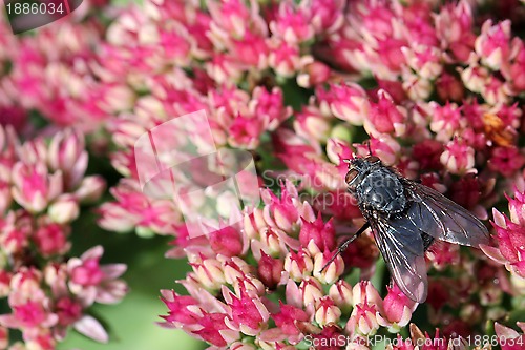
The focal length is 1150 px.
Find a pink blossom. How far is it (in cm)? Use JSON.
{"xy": [68, 157], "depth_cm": 10.8}
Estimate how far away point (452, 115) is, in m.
0.093
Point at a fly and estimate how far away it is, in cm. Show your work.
Pixel: (407, 221)
Edge pixels: (347, 162), (477, 246)
Size in the image = √((477 - 347)² + (246 - 162)²) = 155 px
True size ≈ 1.2 cm
Distance from the camera = focal length · true size / size in the image = 1150 · 1.2 / 155 = 8.9 cm
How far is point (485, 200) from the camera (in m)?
0.093
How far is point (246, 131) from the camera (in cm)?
9.8
